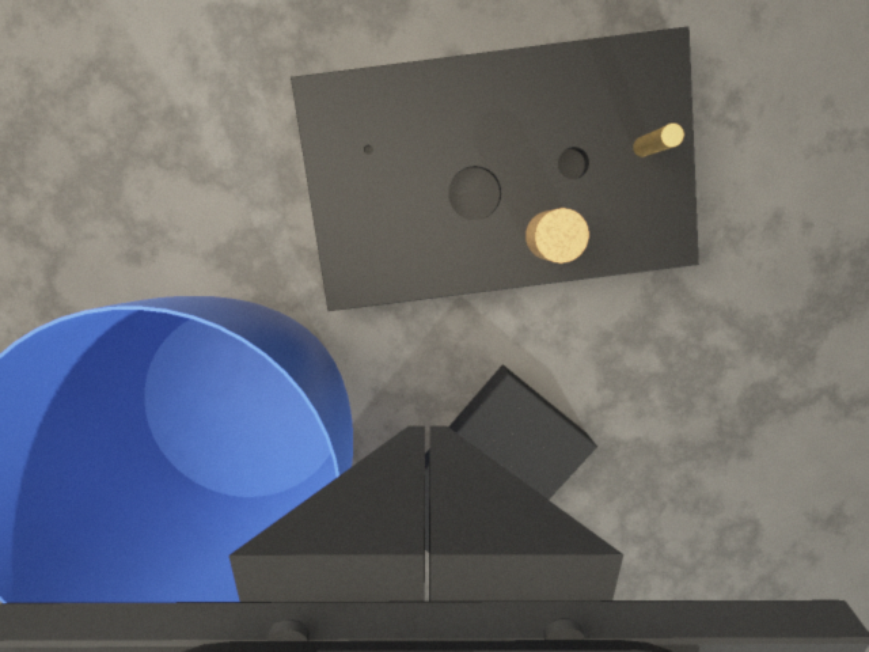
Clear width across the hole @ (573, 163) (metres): 0.017 metres
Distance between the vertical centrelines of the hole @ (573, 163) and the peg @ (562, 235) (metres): 0.039 metres
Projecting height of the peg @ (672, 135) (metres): 0.035 metres
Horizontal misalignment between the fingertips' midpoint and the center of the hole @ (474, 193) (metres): 0.070 metres
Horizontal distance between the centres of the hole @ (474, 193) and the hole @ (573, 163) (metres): 0.054 metres
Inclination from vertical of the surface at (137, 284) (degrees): 90 degrees
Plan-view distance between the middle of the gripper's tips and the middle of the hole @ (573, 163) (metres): 0.111 metres
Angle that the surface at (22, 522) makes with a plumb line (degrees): 2 degrees
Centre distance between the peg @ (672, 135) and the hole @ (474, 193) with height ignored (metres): 0.091 metres
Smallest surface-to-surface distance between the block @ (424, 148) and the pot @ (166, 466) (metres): 0.015 metres
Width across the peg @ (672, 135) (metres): 0.010 metres
